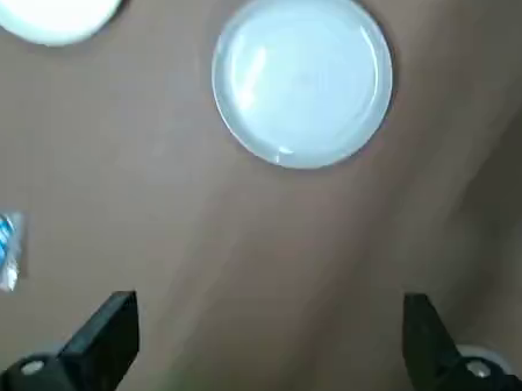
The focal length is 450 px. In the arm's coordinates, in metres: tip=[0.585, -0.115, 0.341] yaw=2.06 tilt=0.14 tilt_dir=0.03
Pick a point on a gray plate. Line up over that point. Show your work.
Gray plate: at (300, 73)
Where the gripper would land: (315, 119)
Gap right in the image ≈ -0.016 m
Gap up in the image ≈ 0.049 m
Image right, in the arm's axes = (cos(yaw), sin(yaw)) = (cos(2.06), sin(2.06)) = (-0.470, 0.883)
Image up, in the arm's axes = (-sin(yaw), cos(yaw)) = (-0.883, -0.470)
Move = gap right × image right + gap up × image up = -0.016 × (-0.470, 0.883) + 0.049 × (-0.883, -0.470) = (-0.036, -0.037) m
Goal = tip + move = (0.585, -0.115) + (-0.036, -0.037) = (0.549, -0.152) m
Length of the move = √((-0.036)² + (-0.037)²) = 0.052 m
Already lined up (within 0.02 m)? 0.052 ≥ 0.02, so no
